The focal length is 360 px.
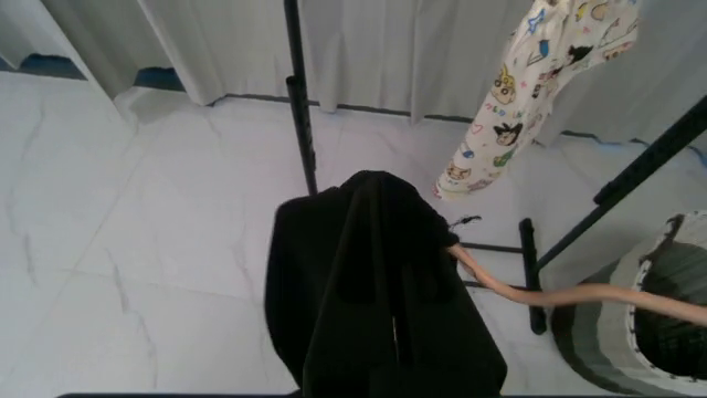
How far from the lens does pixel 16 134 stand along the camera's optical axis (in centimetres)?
146.3

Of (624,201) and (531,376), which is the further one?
(624,201)

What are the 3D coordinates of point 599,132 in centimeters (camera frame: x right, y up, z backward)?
(102.8, 29.1, -147.3)

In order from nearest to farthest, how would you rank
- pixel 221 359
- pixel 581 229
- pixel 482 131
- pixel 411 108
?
pixel 482 131, pixel 581 229, pixel 221 359, pixel 411 108

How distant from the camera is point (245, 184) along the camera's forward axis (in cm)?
139.5

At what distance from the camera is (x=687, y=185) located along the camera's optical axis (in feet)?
4.675

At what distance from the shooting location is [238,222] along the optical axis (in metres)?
1.310

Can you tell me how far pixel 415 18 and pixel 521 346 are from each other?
110.4cm

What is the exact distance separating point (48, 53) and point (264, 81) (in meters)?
1.070

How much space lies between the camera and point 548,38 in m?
0.458

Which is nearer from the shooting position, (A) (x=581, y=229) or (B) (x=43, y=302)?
(A) (x=581, y=229)

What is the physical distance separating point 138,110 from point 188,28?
0.511 m

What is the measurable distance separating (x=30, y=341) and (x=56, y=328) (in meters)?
0.070

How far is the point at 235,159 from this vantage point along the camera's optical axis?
1.450m

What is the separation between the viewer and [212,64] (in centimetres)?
140.6

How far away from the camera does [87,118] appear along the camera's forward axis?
1.514 metres

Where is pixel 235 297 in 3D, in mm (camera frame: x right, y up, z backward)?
(-376, -313, -1174)

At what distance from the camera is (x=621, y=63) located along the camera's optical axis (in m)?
1.184

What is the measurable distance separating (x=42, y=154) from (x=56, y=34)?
0.536m

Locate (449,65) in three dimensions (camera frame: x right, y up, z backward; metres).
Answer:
(0.367, 0.510, -1.338)

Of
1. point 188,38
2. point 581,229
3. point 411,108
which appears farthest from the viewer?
point 411,108

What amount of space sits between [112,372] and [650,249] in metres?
1.435
